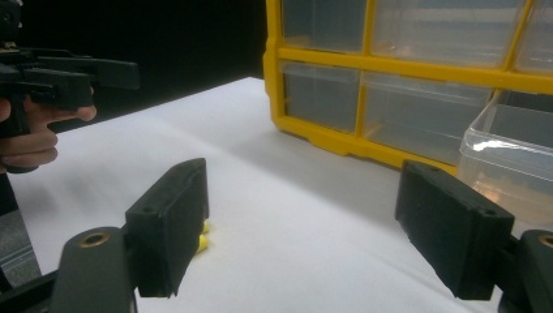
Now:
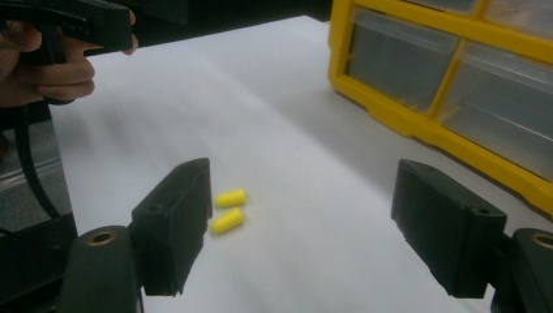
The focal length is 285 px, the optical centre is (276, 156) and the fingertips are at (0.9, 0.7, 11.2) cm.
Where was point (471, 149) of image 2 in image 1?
[395, 154]
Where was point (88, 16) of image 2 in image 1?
[54, 83]
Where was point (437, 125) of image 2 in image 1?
[365, 141]
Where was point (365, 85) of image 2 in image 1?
[304, 121]
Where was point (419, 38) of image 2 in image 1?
[331, 75]
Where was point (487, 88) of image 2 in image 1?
[400, 107]
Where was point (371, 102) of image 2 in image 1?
[310, 133]
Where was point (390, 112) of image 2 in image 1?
[327, 138]
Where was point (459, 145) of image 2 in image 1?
[386, 153]
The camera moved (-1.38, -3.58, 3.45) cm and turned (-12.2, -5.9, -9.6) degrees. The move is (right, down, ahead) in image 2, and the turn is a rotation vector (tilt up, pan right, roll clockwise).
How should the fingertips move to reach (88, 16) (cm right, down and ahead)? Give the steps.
In image 1: (54, 83)
Lens distortion: small
Without the rotation = (54, 83) rotated by (12.2, 5.9, 9.6) degrees = (100, -14)
Parallax in y = -14 - 16 = -30 px
Pixels from centre = -14 - 156 = -170 px
Depth = (focal length * move down - pixels from centre * move ahead) / parallax = (285 * (-3.58) - (-170) * 3.45) / (-30) = (-1020.3 - (-586.5)) / (-30) = -433.8 / (-30) = 14.5 cm
Right of the camera: about -9.7 cm
Down from the camera: about -7.2 cm
From the fingertips = (right, down, depth) - fingertips = (-9.7, -7.2, 14.5) - (0.9, 0.7, 11.2) = (-10.6, -7.9, 3.3) cm
Would the fingertips close on that exact spot? no
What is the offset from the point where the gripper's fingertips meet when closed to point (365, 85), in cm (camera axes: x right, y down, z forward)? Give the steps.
In image 1: (304, 121)
Lens distortion: small
Without the rotation = (304, 121) rotated by (12.2, 5.9, 9.6) degrees = (347, 64)
Parallax in y = 64 - 85 = -21 px
Pixels from centre = 64 - 156 = -92 px
Depth = (focal length * move down - pixels from centre * move ahead) / parallax = (285 * (-3.58) - (-92) * 3.45) / (-21) = (-1020.3 - (-317.4)) / (-21) = -702.9 / (-21) = 33.5 cm
Right of the camera = (x - centre x) * depth / focal length = (365 - 276) * 33.5 / 285 = 10.5 cm
Down from the camera = (y - centre y) * depth / focal length = (85 - 156) * 33.5 / 285 = -8.3 cm
From the fingertips = (right, down, depth) - fingertips = (10.5, -8.3, 33.5) - (0.9, 0.7, 11.2) = (9.6, -9.0, 22.3) cm
Would the fingertips close on that exact spot? no
